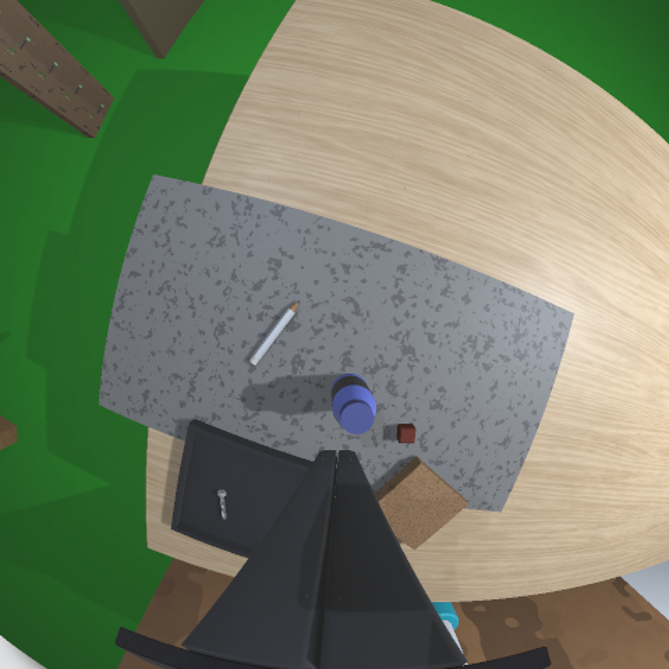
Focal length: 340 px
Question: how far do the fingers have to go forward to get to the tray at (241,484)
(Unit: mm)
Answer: 174mm

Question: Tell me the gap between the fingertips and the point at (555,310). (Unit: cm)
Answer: 40.5cm

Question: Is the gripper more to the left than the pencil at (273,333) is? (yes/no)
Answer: no

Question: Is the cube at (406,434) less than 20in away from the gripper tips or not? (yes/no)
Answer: yes

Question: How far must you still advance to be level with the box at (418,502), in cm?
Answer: 16.9cm

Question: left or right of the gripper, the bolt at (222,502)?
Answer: left

